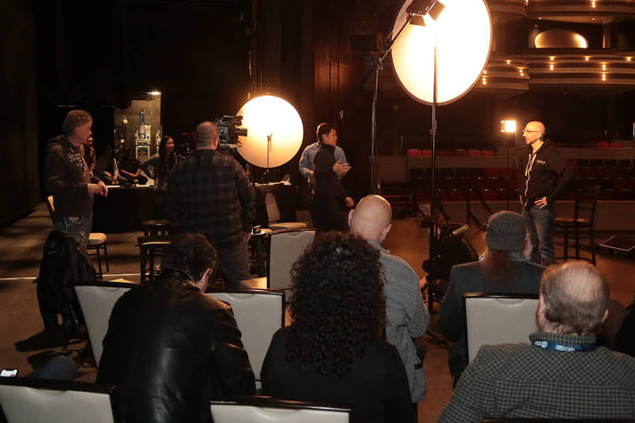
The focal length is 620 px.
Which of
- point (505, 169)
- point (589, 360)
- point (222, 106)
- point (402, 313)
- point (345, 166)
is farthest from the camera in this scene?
point (222, 106)

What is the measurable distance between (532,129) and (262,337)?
4.12 meters

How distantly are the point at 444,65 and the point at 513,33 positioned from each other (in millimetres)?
15188

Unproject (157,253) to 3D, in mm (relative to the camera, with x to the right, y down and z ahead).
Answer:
(-1623, 429, 6467)

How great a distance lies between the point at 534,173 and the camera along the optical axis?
5859 millimetres

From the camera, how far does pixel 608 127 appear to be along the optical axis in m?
17.2

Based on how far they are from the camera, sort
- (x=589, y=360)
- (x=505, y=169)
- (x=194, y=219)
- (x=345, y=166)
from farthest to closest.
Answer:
(x=505, y=169) → (x=345, y=166) → (x=194, y=219) → (x=589, y=360)

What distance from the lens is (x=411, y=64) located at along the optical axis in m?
3.58

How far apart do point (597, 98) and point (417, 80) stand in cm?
1638

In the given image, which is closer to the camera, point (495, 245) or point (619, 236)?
point (495, 245)

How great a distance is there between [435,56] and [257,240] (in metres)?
2.81

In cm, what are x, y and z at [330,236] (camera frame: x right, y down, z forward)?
(4, 7, 185)

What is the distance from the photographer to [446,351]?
422 centimetres

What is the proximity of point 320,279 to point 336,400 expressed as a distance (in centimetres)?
32

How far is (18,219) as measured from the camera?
1210 centimetres

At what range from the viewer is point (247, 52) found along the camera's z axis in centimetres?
1473

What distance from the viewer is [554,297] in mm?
1461

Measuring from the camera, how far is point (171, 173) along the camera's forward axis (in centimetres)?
419

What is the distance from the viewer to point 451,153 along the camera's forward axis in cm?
1337

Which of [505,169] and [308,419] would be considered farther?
[505,169]

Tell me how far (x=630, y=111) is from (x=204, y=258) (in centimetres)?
1841

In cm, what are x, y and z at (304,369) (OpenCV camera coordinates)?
(-3, 43, 169)
